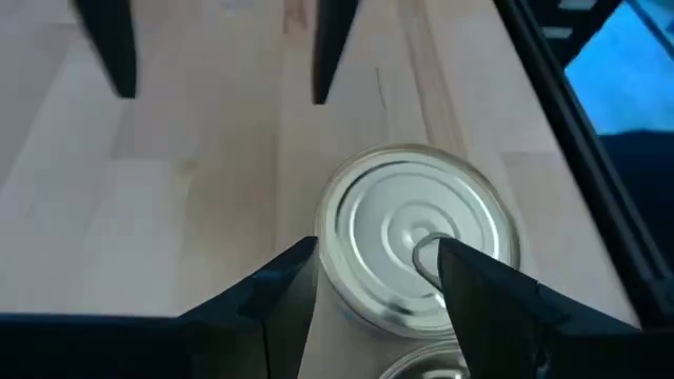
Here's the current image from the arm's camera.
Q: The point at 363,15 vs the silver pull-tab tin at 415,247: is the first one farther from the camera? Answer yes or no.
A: yes
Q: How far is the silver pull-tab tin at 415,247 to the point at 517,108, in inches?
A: 6.9
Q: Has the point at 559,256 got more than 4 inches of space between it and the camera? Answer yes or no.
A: yes
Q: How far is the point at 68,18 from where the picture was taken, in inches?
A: 9.6
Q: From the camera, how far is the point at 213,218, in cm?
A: 18.2
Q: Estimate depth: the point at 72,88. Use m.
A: 0.214
